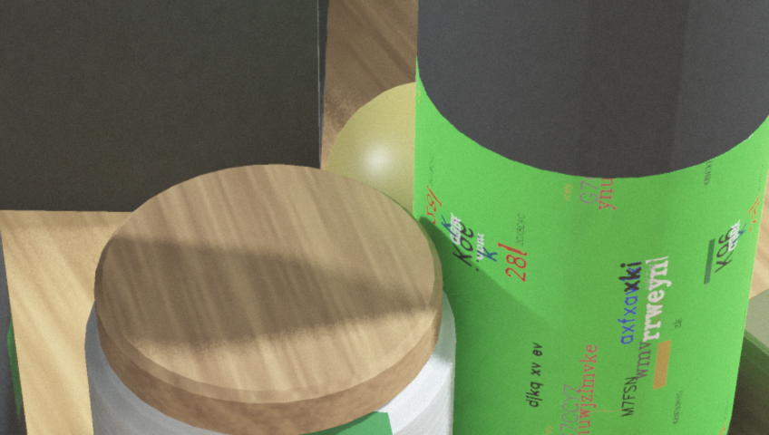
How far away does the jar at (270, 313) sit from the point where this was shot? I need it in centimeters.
55.0 centimetres.
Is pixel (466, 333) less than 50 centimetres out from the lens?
No.
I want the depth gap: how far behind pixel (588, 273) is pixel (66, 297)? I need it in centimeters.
17.4 centimetres.
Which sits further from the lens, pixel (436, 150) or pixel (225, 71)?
Pixel (225, 71).
